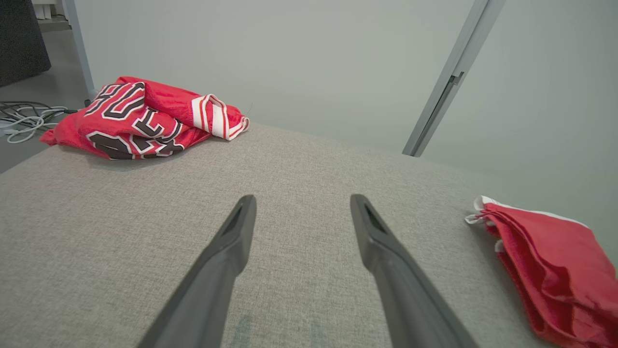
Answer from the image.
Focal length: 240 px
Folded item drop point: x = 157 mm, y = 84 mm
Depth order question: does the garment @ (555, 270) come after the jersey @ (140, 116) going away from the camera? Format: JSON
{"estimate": false}
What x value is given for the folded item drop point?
157 mm
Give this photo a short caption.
Robot gripper facing two bundles of fabric
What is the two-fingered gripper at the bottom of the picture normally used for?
It is used for grasping and moving objects.
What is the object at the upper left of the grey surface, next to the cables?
It is a crumpled red piece of clothing with large lettering and white stripes.
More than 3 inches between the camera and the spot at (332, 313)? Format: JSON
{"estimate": true}
